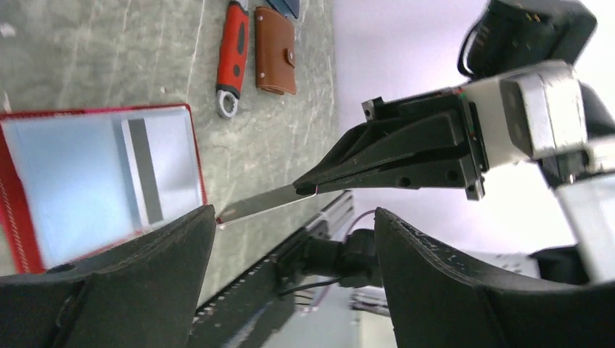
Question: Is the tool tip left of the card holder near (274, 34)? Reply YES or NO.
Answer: NO

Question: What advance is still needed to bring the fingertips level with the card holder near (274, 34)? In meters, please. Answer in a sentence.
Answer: Only counting the approach direction, the card holder near (274, 34) is forward of the fingertip plane by 0.333m.

